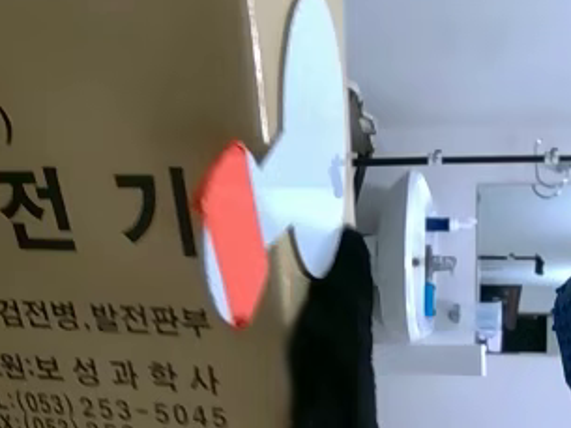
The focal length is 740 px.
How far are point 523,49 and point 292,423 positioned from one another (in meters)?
2.104

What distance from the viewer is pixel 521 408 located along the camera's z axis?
2.438 meters

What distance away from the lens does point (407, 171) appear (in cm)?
236.8

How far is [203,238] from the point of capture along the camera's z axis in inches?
4.39

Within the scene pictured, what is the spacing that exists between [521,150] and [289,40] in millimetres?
2594

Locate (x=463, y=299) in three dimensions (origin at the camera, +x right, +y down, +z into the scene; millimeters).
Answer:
(625, 303, 2530)

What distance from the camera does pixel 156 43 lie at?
0.139 m

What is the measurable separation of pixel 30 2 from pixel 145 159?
0.036 meters

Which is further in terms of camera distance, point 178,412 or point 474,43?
point 474,43

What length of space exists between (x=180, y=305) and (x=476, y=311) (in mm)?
2465

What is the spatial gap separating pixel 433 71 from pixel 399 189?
1.295ft

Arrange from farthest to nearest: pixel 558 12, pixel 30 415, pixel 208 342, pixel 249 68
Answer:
1. pixel 558 12
2. pixel 30 415
3. pixel 208 342
4. pixel 249 68

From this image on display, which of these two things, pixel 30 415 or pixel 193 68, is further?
pixel 30 415

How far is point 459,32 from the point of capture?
204.2 cm

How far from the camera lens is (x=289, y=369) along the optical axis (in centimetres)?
16.3

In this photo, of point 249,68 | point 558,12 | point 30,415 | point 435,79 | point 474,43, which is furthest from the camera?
point 435,79

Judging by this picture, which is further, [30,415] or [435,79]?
[435,79]

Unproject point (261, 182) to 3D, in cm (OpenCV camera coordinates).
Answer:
(-0.4, -0.6, 13.7)

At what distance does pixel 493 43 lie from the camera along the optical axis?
208.2cm

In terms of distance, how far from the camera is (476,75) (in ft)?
7.498

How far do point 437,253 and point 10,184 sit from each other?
252.0 cm

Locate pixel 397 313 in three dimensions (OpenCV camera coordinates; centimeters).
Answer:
(35.2, 31.1, 226.4)

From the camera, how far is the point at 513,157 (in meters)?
1.906
